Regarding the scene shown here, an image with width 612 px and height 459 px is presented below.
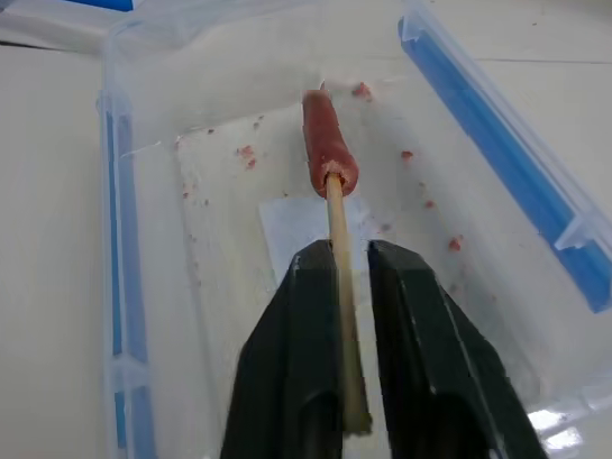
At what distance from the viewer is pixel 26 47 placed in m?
0.344

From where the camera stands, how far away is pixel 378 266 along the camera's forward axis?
0.084m

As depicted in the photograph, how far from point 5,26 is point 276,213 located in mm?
299

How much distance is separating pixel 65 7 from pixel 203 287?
27.6 cm

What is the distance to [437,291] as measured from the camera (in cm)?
7.3

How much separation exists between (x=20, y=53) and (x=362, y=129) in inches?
11.23

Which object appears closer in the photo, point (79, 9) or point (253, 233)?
point (253, 233)

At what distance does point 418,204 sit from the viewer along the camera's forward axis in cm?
20.0

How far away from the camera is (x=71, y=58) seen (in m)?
0.320

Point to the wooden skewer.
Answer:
[346,283]

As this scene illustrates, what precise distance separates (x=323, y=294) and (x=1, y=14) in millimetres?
405

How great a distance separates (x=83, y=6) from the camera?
1.071 ft

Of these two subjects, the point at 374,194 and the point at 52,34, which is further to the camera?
the point at 52,34

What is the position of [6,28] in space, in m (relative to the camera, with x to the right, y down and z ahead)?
(-0.233, -0.157, 0.344)

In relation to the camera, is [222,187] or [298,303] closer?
[298,303]

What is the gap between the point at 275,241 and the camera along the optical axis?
0.202 m

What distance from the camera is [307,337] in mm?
66

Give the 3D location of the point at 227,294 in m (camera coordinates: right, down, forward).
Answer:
(-0.033, 0.028, 0.191)
